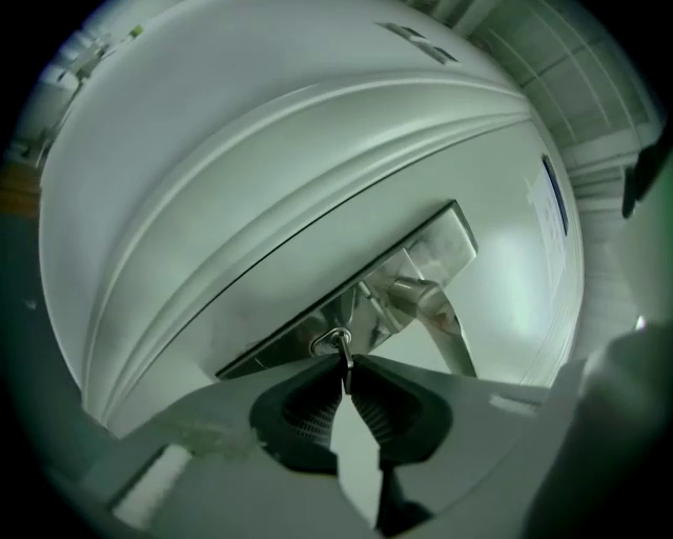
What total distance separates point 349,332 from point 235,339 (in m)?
0.108

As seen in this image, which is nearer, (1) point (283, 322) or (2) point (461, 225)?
(1) point (283, 322)

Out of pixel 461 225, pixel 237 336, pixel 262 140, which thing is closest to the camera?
pixel 262 140

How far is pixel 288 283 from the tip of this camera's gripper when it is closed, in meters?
0.070

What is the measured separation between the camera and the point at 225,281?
0.399 feet

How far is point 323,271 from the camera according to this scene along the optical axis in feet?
0.442

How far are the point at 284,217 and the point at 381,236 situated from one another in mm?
87

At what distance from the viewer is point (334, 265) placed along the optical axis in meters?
0.136

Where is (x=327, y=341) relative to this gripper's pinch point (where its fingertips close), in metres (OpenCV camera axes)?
(-0.018, 0.012, 0.030)

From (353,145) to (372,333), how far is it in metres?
0.174

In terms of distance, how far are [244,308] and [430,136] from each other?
10.80 inches

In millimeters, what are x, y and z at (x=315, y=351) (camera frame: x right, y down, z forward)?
(-21, 75, 139)

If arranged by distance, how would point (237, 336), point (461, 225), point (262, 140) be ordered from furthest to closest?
point (461, 225) > point (237, 336) > point (262, 140)

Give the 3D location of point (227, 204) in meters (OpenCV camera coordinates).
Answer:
(-0.090, -0.054, 0.108)

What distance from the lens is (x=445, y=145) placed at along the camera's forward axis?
0.148 meters

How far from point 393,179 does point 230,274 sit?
0.177 metres

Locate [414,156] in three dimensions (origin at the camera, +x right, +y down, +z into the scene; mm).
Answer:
(83, -126, 141)

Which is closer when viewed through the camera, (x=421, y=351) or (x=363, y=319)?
(x=363, y=319)

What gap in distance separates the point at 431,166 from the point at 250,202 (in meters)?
0.191

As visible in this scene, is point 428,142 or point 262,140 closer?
point 262,140

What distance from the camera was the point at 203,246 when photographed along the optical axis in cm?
10.9

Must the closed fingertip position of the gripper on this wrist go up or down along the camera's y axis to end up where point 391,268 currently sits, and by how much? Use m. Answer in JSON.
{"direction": "up", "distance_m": 0.055}

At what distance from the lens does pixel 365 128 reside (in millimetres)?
119

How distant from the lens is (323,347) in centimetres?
14.0

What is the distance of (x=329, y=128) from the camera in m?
0.111

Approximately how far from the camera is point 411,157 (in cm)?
14.1

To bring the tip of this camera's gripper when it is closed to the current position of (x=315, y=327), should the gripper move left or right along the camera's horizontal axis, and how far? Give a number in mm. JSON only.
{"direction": "left", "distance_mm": 28}
